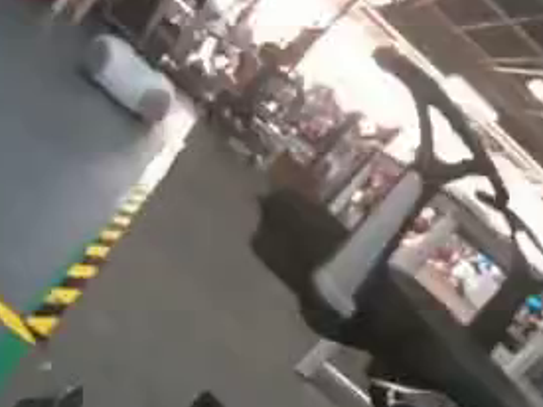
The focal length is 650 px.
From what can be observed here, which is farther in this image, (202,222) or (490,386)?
(202,222)

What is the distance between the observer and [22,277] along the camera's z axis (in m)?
1.31

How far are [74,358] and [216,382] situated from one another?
1.617 feet

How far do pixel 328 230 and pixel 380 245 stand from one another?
88 mm

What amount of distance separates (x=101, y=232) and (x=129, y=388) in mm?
669

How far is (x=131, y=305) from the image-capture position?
1592 mm

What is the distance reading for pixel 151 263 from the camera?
192.9 cm

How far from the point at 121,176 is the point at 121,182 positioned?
54 mm

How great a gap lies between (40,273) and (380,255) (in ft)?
2.87

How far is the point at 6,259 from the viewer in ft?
4.32

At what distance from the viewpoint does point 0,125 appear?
1931 mm

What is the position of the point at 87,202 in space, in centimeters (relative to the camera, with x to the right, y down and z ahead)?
(-57.4, -0.4, 195.7)

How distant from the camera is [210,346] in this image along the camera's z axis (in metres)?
1.77

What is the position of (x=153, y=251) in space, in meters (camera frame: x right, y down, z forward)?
(-0.385, 0.155, 2.042)

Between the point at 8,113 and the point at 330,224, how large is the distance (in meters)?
1.55

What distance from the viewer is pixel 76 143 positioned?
234.5 cm

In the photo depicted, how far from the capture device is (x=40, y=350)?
1.15 metres

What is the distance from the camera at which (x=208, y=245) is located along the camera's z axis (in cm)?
256.8

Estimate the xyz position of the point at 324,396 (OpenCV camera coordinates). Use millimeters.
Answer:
(174, 650, 2179)
